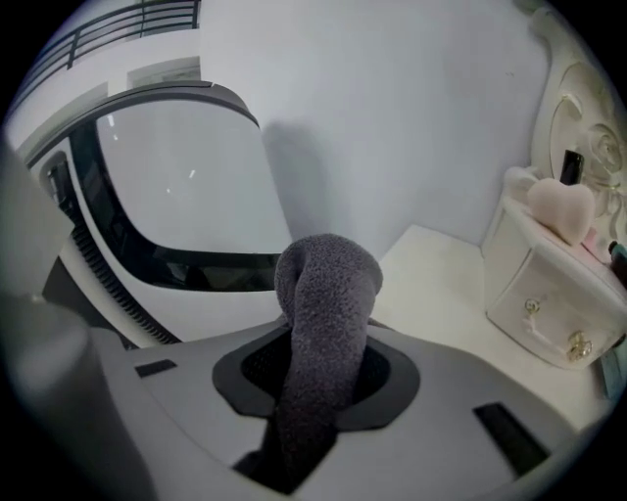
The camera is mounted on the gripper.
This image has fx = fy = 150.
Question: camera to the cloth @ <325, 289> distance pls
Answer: 6.7 centimetres

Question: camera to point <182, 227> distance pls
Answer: 14.7 centimetres

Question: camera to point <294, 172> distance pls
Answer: 39.8 centimetres

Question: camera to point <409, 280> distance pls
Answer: 14.7 centimetres

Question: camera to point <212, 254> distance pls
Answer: 18.6 centimetres

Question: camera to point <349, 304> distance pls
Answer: 6.3 centimetres

